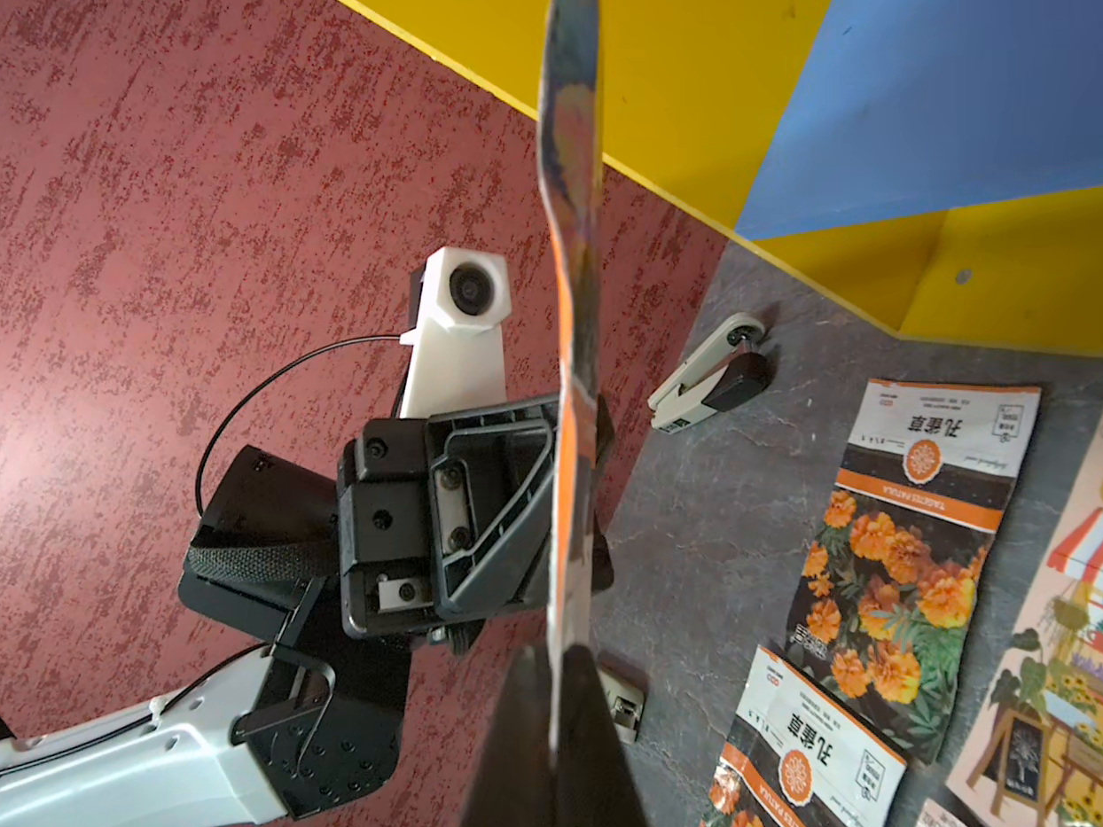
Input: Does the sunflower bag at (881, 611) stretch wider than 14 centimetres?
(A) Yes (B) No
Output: (B)
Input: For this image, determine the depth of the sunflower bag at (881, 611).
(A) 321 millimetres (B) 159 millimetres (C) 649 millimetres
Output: (A)
